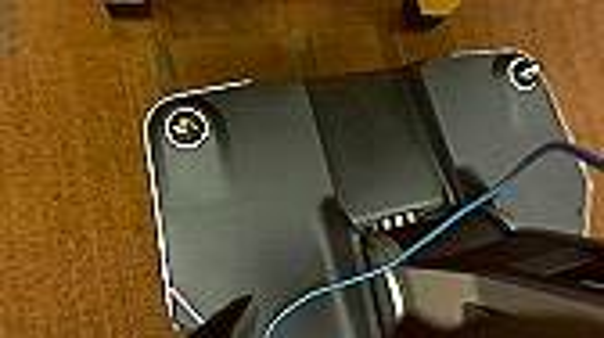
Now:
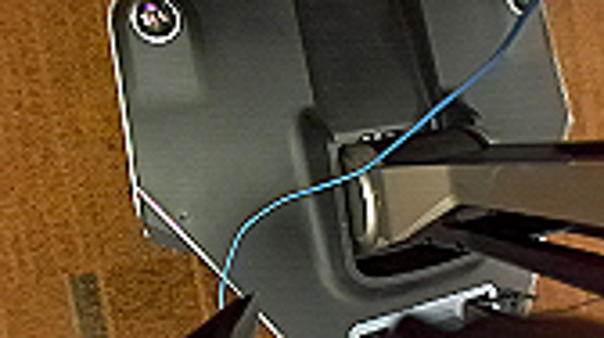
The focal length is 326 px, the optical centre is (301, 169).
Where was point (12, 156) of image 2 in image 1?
[49, 244]
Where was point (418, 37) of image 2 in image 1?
[428, 119]
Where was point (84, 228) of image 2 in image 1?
[112, 312]
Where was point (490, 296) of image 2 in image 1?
out of view
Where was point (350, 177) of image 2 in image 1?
[375, 274]
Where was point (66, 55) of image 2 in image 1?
[101, 147]
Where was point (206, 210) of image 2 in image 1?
hidden
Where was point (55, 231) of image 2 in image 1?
[85, 318]
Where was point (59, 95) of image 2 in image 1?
[94, 183]
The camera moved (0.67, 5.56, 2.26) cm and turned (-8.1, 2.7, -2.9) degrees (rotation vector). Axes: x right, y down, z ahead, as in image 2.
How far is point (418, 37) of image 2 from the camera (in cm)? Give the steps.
Same point in image 1: (428, 119)
Lens distortion: small
Corrected for the turn = (428, 119) rotated by (8.1, -2.7, 2.9) degrees = (418, 78)
Shift in y = 78 - 37 = 41 px
Pixels from centre = 78 - 169 = -91 px
Depth = (focal length × move down - pixels from centre × move ahead) / shift = (326 × 5.56 - (-91) × 2.26) / 41 = (1812.56 - (-205.66)) / 41 = 2018.22 / 41 = 49.2 cm
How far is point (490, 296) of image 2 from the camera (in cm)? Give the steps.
Same point in image 1: out of view, so can't triangulate
Depth by eye ≈ 45.5 cm
